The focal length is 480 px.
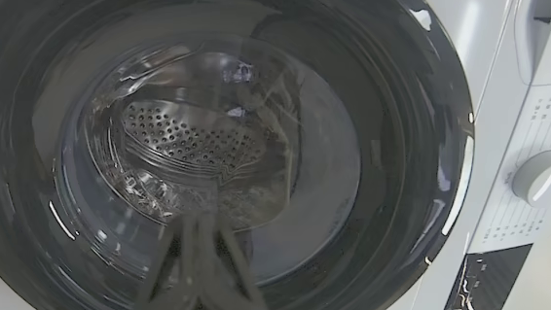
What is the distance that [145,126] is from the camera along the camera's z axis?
1.572 feet

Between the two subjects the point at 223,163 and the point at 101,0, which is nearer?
the point at 101,0

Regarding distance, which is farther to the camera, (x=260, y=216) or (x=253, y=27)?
(x=260, y=216)

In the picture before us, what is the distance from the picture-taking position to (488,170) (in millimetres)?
512

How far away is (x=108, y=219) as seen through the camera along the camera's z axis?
519mm

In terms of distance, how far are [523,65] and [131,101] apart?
0.359 meters

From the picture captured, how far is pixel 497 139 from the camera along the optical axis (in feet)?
1.618

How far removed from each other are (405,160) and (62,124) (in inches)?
12.72

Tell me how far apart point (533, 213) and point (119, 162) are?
17.61 inches

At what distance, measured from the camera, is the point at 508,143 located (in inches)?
19.56

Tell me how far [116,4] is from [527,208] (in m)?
0.464

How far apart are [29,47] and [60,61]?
0.029m

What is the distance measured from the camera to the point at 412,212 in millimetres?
483

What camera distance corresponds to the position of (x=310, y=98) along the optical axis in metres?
0.451

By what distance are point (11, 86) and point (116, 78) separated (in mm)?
94

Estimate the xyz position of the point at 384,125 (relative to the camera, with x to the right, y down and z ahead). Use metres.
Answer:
(0.093, -0.026, 0.440)

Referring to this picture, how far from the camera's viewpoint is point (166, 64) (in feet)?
1.444

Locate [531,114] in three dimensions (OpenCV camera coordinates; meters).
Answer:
(0.235, -0.039, 0.481)

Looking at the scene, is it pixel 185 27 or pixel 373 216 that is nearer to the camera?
pixel 185 27

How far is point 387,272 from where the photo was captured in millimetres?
516

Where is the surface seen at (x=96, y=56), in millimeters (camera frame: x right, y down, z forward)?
(-159, -89, 409)
